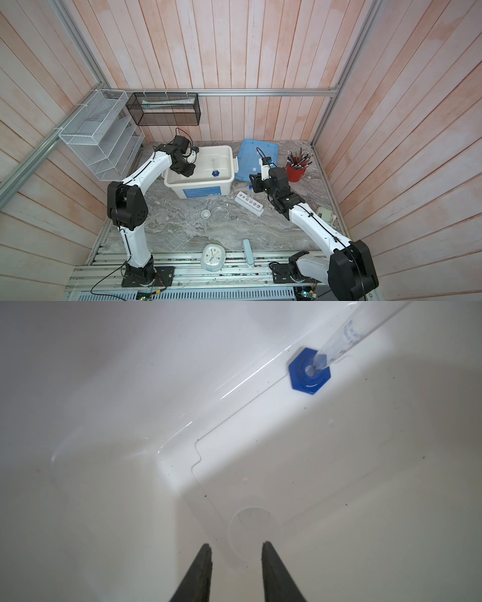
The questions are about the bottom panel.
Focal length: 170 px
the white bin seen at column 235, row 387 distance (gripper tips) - 151 millimetres
